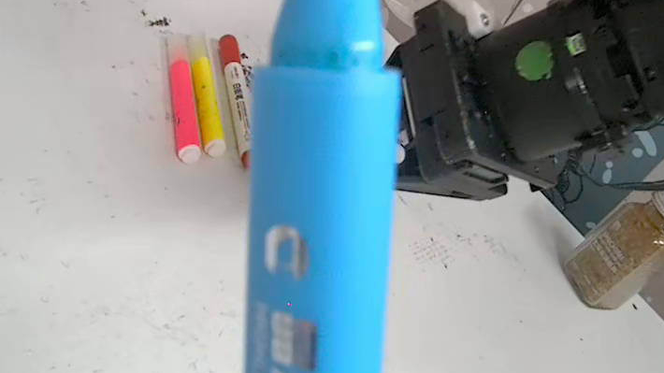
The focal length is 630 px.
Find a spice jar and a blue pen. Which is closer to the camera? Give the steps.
Spice jar: pixel (632, 245), depth ~ 54.6 cm
Blue pen: pixel (309, 358), depth ~ 5.8 cm
Compare the depths: 5.8 < 54.6
Closer to the camera: blue pen
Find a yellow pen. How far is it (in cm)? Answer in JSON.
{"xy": [196, 42], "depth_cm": 54.4}
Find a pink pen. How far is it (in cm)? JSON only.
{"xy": [183, 108], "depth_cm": 46.4}
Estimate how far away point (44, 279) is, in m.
0.330
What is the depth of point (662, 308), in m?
0.695
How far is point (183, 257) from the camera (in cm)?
38.5
